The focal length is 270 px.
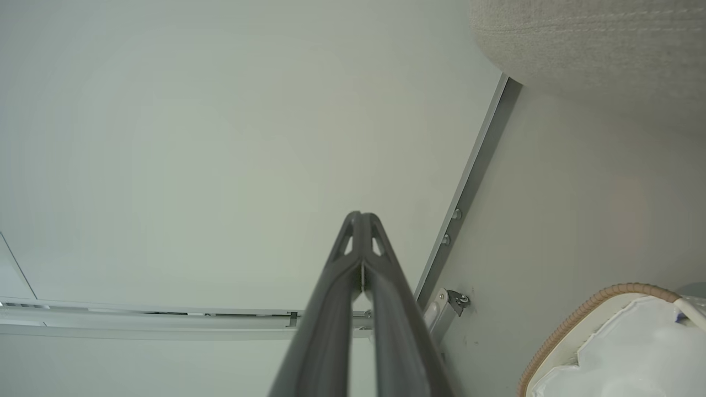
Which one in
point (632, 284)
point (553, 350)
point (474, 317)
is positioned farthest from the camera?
point (474, 317)

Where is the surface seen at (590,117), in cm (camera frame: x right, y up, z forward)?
(43.4, 14.7, 47.9)

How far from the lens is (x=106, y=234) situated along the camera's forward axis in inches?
26.48

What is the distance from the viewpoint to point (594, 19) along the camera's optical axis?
168mm

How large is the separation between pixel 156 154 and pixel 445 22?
2.236ft

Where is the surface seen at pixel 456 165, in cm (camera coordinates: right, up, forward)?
(27.4, 8.7, 71.4)

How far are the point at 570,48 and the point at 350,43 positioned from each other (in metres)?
0.43

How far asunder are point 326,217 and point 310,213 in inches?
1.82

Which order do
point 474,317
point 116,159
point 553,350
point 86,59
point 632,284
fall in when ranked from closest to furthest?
point 632,284, point 553,350, point 86,59, point 116,159, point 474,317

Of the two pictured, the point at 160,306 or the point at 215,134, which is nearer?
the point at 215,134

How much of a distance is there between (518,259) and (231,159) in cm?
69.5

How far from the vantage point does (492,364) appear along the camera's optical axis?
65.4 centimetres

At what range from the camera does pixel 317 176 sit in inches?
26.75

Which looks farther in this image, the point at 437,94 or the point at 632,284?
the point at 437,94

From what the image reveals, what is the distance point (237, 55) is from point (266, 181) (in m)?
0.28

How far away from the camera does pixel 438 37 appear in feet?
1.84

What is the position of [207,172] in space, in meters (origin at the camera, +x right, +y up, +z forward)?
(-0.338, 0.059, 0.633)

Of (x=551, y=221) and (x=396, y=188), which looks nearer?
(x=551, y=221)

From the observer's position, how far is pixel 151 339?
28.44 inches

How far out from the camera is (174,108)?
558 mm

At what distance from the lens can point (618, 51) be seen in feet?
0.54

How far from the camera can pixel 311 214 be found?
73.1cm

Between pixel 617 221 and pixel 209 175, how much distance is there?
31.42 inches
